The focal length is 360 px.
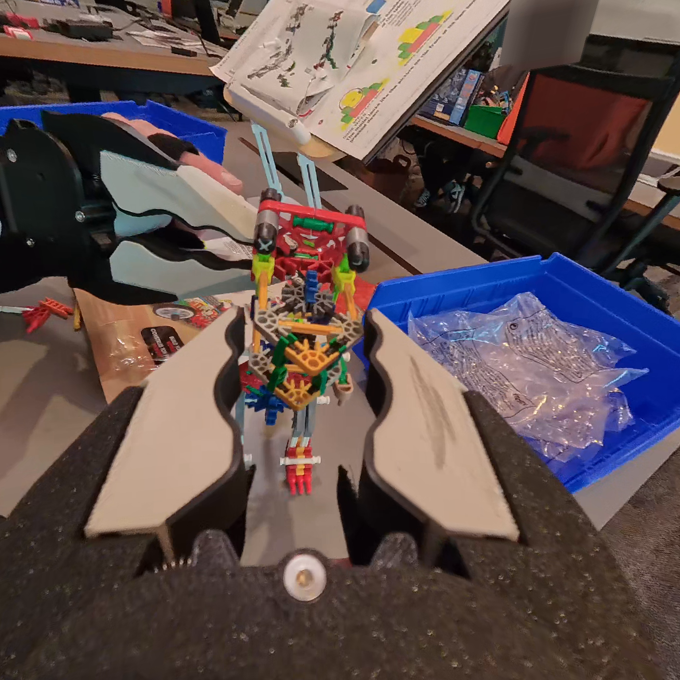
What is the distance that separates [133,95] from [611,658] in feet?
4.190

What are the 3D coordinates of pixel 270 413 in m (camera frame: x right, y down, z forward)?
(-0.041, 0.043, 0.203)

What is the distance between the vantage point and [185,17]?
4536 millimetres

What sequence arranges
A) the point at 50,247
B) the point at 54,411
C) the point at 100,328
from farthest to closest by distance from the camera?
the point at 100,328, the point at 54,411, the point at 50,247

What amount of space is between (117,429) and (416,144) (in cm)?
232.1

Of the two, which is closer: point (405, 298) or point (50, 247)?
point (50, 247)

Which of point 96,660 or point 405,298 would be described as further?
point 405,298

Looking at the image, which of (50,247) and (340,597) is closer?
(340,597)

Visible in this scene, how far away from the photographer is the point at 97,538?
5.6 centimetres

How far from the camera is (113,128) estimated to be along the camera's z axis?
157 millimetres

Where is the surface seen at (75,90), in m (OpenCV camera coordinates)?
(-0.692, -0.647, 0.883)

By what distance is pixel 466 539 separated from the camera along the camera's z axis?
0.062 m

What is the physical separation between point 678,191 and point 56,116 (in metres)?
1.527

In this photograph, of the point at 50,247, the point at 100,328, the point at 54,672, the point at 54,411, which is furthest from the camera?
the point at 100,328

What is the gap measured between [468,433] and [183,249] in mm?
173

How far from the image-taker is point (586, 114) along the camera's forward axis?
3.767ft

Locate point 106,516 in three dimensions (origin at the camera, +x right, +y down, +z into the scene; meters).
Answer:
(-0.041, 0.031, 0.058)

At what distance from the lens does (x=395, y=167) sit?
2697 millimetres

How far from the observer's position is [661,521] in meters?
1.212

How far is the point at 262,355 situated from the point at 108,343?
0.262 metres

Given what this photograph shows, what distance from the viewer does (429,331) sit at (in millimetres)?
383

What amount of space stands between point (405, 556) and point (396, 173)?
2.805m

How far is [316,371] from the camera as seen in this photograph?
134 mm
